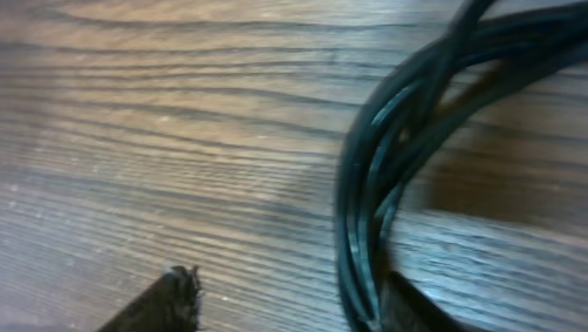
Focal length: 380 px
Q: Depth to the spot at pixel column 141, row 251, please. No need to be exact.
A: about 17 cm
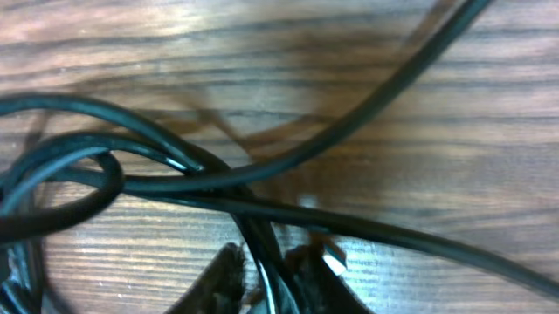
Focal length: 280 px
Q: Depth to the spot at pixel column 296, row 228, please. No need to be exact.
A: about 10 cm
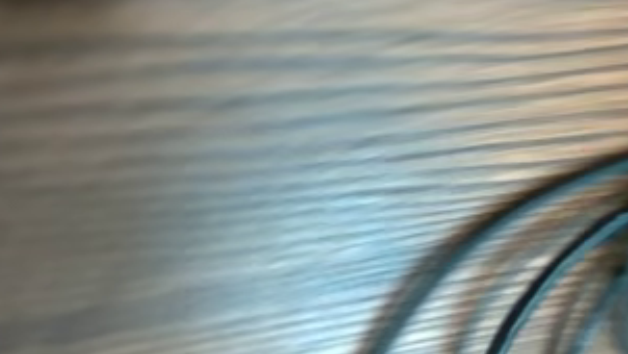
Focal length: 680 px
Q: Depth to the spot at pixel column 481, row 240, please. No need to be exact.
A: about 16 cm
